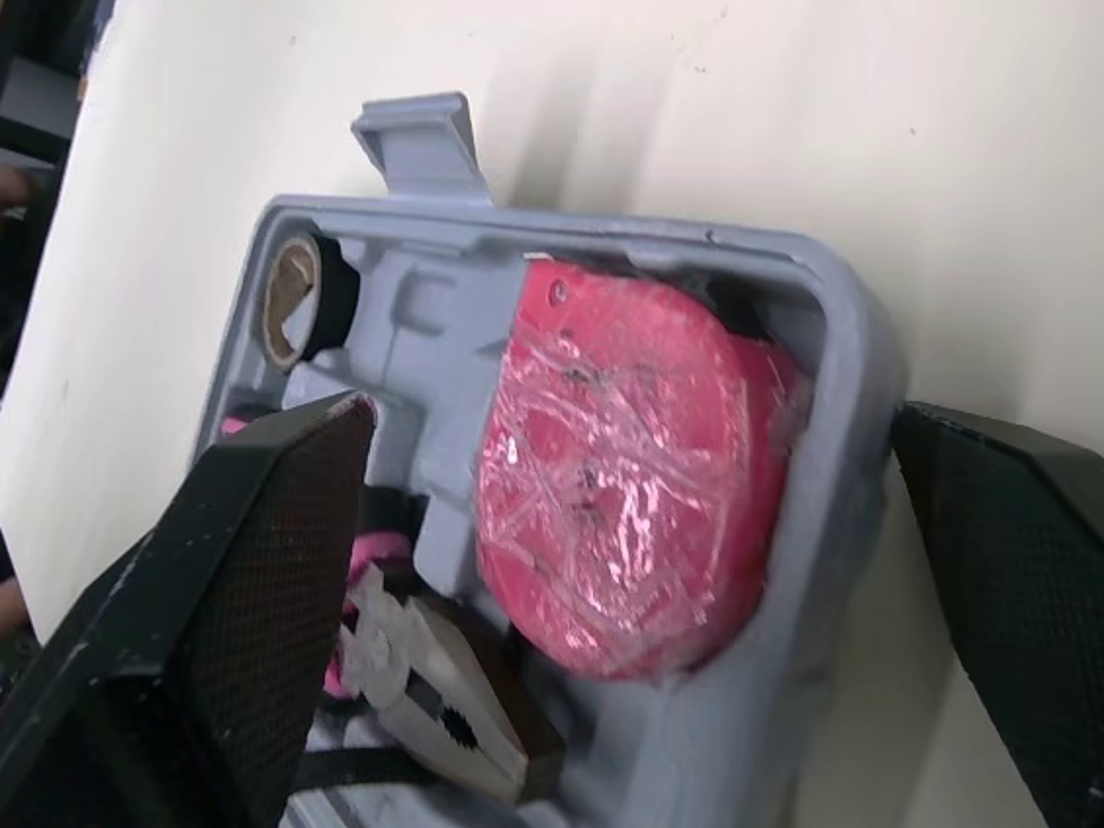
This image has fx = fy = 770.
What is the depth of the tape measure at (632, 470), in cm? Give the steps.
Actual size ~ 5.2 cm
Edges: (586, 676), (674, 288)
Size in the image = sqrt((674 - 586)**2 + (676 - 288)**2) = 398 px
Distance = focal length * actual size / size in the image = 770 * 5.2 / 398 = 10.1 cm
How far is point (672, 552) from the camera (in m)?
0.093
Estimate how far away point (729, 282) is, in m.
0.101
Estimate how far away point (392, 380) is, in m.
0.173
